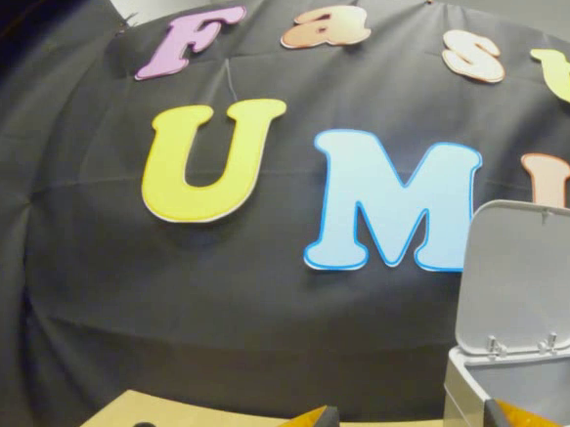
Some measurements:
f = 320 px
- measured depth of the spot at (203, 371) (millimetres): 632
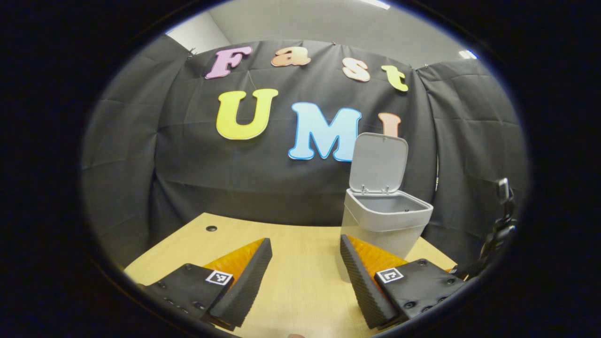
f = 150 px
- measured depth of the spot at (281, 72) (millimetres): 699
